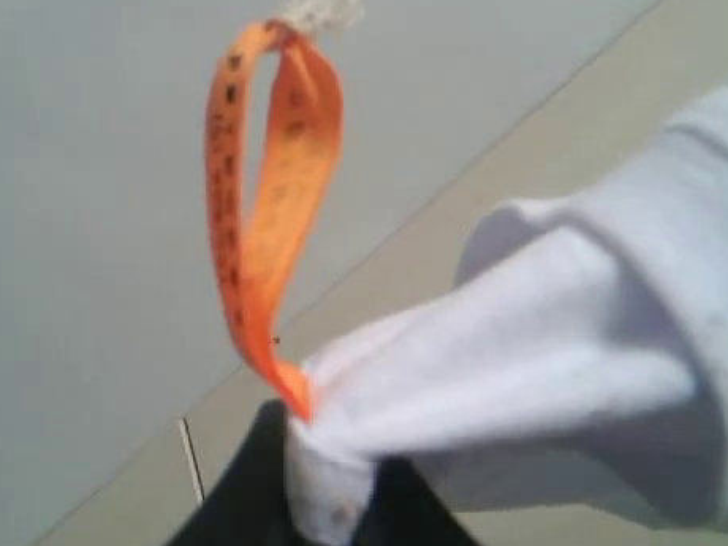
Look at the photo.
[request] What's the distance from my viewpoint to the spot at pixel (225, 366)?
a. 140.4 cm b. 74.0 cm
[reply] b
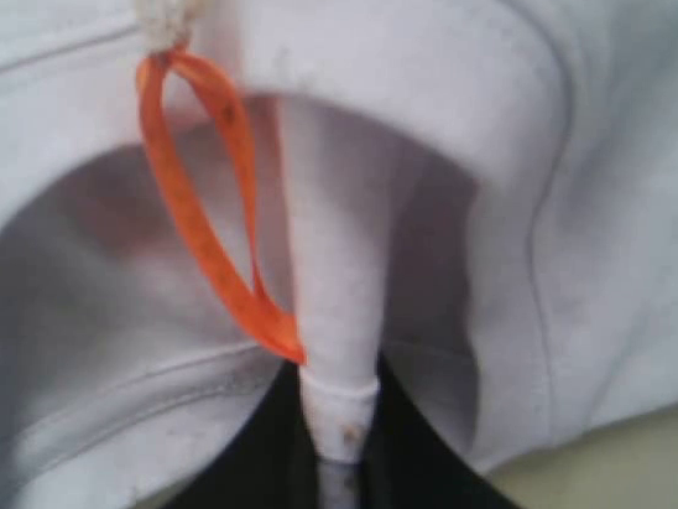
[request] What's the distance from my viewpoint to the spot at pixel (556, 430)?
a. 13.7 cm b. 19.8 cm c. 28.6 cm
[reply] a
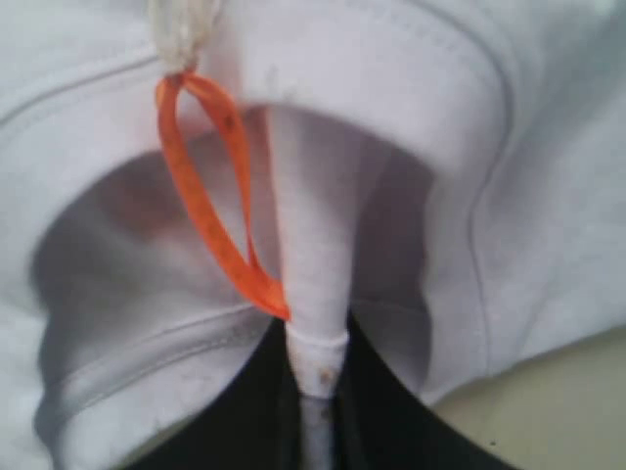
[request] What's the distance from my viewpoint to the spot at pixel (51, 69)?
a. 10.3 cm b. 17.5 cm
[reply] a
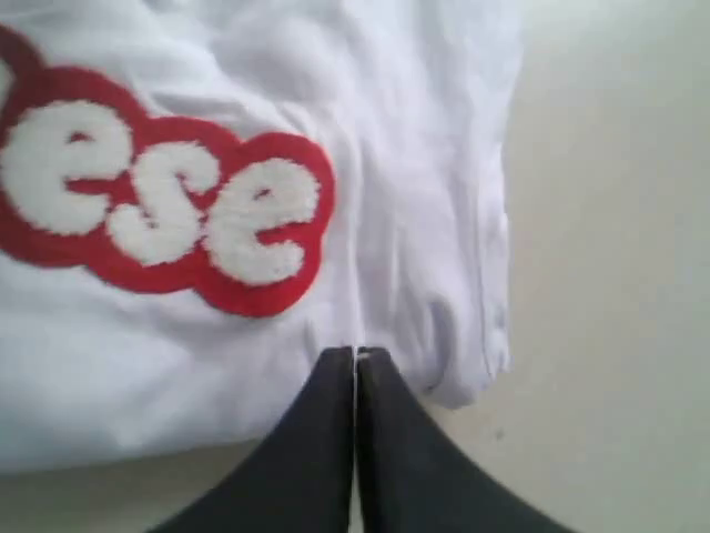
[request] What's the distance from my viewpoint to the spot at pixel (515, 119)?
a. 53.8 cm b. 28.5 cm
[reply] b
